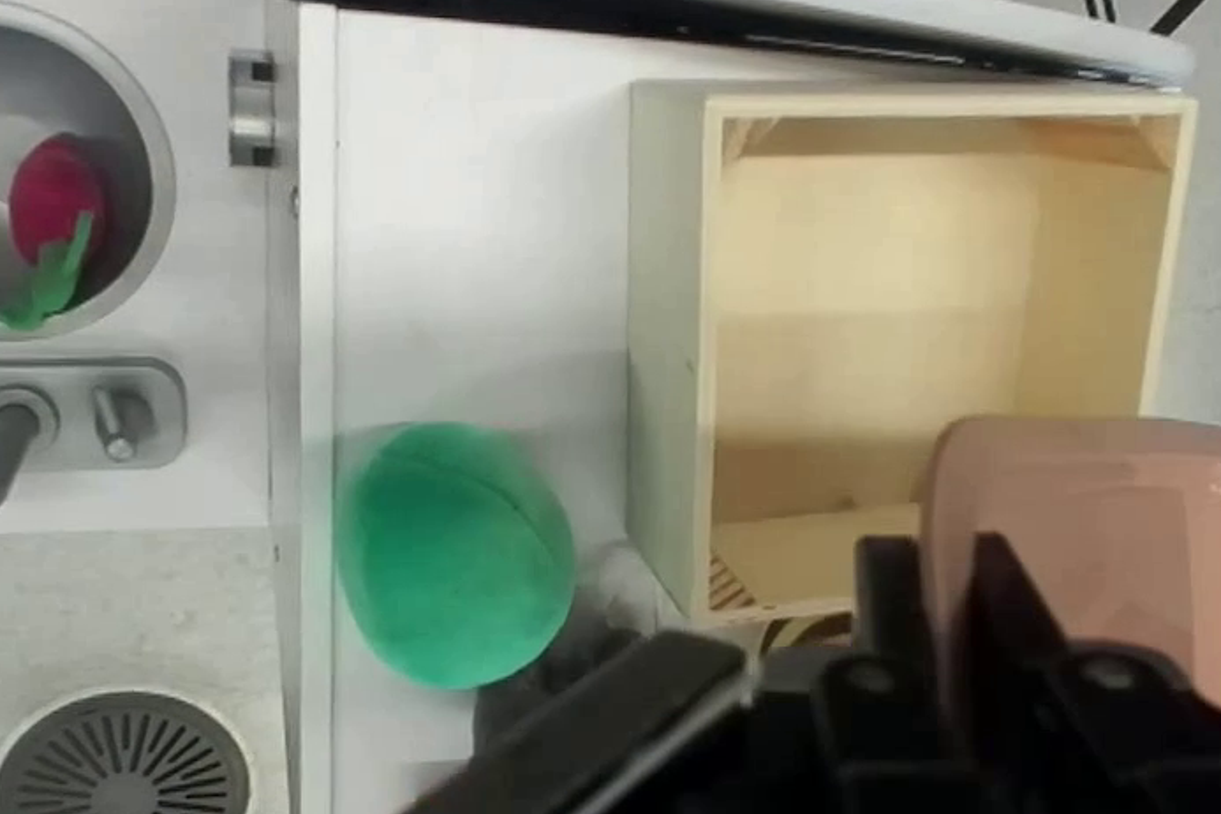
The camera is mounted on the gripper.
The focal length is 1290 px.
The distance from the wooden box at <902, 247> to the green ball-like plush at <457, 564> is 17 cm.
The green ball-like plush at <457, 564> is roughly 6 cm across.
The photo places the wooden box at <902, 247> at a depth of 38 cm.
